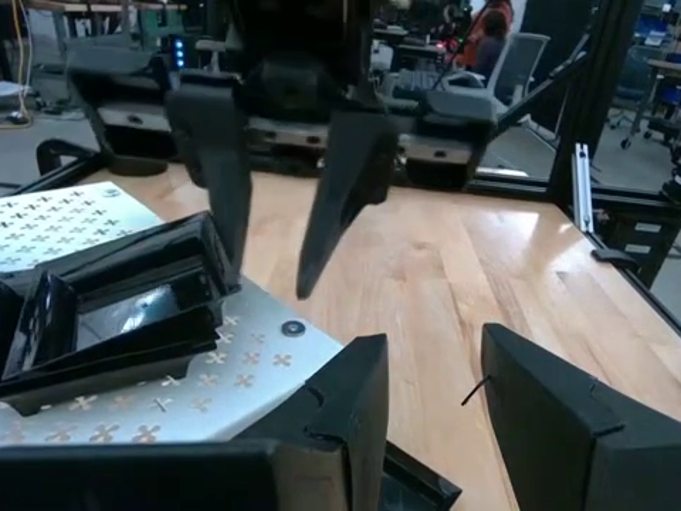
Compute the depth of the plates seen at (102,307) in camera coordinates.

165 mm

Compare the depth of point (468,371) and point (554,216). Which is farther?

Point (554,216)

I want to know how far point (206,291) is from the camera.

173 mm

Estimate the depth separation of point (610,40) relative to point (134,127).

415 mm

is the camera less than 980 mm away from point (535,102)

Yep

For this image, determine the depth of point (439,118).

210 mm

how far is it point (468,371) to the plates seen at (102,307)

294 mm

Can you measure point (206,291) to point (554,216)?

673 mm

